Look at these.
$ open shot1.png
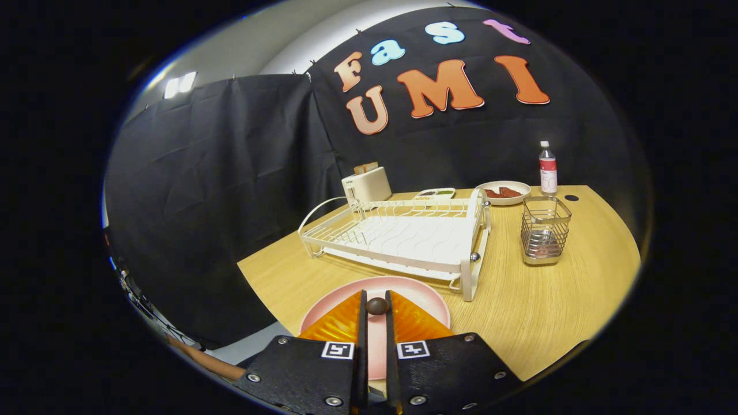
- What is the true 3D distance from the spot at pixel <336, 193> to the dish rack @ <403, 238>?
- 845mm
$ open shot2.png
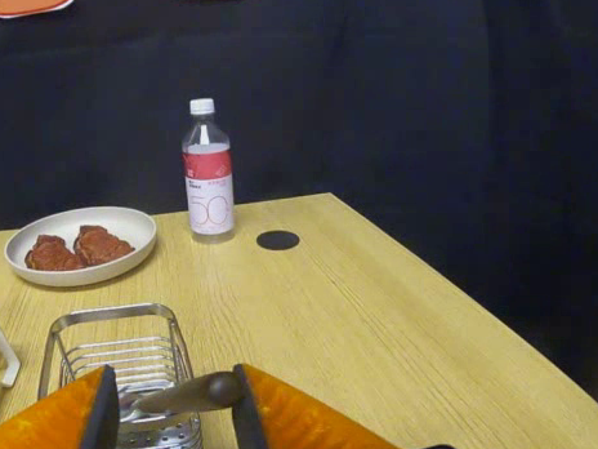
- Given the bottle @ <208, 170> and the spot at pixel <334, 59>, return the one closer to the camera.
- the bottle @ <208, 170>
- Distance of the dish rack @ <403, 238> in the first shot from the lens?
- 433mm
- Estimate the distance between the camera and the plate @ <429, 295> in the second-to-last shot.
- 226mm
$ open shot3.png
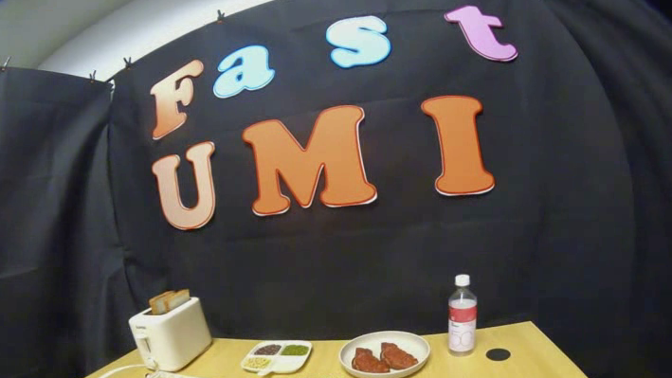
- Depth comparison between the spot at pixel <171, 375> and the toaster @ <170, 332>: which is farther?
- the toaster @ <170, 332>
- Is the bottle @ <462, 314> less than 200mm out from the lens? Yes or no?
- no
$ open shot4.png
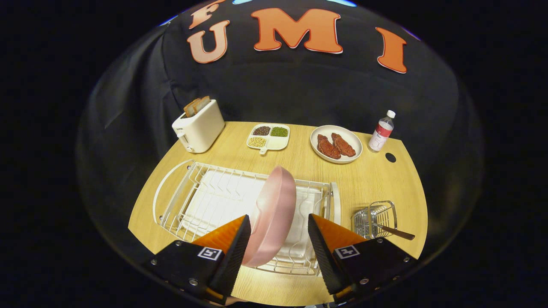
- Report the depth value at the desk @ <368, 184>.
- 357mm
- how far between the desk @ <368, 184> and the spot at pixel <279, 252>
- 330mm
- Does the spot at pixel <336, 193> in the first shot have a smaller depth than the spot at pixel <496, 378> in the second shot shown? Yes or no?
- no
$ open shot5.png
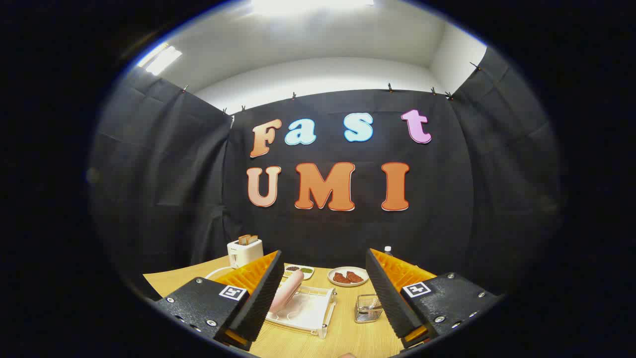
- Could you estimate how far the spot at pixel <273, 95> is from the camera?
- 1270mm
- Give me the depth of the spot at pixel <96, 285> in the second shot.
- 390mm
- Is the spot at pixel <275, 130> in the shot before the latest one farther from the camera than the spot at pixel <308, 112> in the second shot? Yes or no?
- no
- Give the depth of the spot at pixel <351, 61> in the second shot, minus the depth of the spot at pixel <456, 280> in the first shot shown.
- 397mm
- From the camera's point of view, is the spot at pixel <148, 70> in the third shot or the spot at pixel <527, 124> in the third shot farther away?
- the spot at pixel <148, 70> in the third shot
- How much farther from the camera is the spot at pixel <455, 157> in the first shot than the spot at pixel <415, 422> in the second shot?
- 485mm
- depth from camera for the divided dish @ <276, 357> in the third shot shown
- 576mm
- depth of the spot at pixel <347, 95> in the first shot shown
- 920mm
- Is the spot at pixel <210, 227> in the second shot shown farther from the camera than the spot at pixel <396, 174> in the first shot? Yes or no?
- no
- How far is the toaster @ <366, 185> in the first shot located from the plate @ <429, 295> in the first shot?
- 542mm
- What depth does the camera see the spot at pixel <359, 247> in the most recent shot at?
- 812mm
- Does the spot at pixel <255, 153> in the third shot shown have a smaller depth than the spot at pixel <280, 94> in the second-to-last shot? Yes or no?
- no
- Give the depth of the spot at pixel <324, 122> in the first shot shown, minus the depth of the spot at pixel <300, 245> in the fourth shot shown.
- 893mm
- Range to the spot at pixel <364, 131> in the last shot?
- 921mm
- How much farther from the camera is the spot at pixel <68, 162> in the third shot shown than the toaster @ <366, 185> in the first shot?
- 150mm
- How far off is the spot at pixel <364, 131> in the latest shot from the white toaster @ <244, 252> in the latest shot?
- 993mm
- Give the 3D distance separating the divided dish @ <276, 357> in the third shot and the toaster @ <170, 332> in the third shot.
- 252mm
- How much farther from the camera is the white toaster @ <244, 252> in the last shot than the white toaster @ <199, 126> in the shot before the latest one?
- 212mm
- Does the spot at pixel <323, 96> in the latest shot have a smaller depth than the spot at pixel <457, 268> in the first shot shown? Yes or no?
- no
